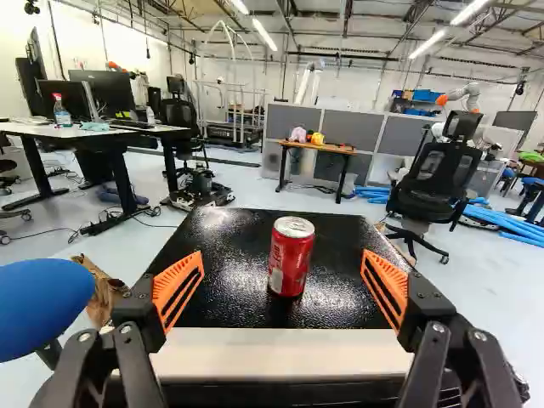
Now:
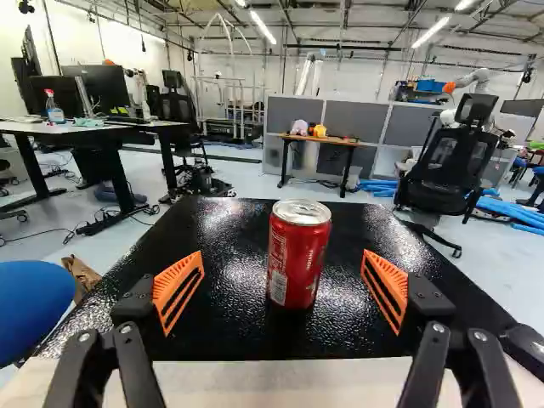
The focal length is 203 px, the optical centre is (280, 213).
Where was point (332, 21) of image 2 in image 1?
[332, 30]
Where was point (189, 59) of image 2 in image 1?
[191, 62]
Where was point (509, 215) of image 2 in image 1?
[497, 224]
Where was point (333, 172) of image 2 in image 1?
[330, 178]
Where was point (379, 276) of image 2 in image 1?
on the gripper
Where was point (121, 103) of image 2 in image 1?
[126, 107]
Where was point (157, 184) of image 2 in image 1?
[158, 185]
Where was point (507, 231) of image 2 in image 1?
[495, 239]
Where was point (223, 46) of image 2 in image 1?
[225, 51]
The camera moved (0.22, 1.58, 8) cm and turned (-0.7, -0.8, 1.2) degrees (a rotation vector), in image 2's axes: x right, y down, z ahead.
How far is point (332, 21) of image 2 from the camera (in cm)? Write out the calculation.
In image 1: (332, 30)
Lens distortion: small
Corrected for the turn = (332, 30) rotated by (0.7, 0.8, -1.2) degrees = (332, 24)
Parallax in y = 24 - 21 = 3 px, too small to triangulate
Estimated depth ~ 565.8 cm
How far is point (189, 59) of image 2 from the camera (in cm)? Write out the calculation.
In image 1: (191, 62)
Lens distortion: small
Corrected for the turn = (191, 62) rotated by (0.7, 0.8, -1.2) degrees = (190, 61)
Parallax in y = 61 - 59 = 2 px, too small to triangulate
Estimated depth ~ 637.2 cm
